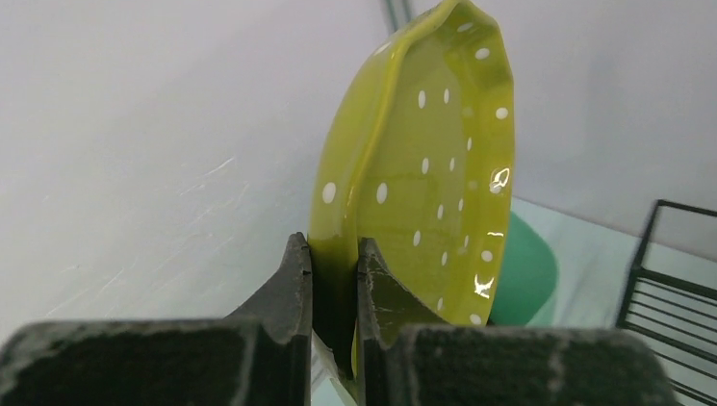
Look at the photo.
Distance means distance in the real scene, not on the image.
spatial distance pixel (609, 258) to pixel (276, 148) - 0.494m.
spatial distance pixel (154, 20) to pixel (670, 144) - 0.573m.
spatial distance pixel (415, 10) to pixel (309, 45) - 0.179m.
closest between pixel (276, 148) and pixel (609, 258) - Pixel (276, 148).
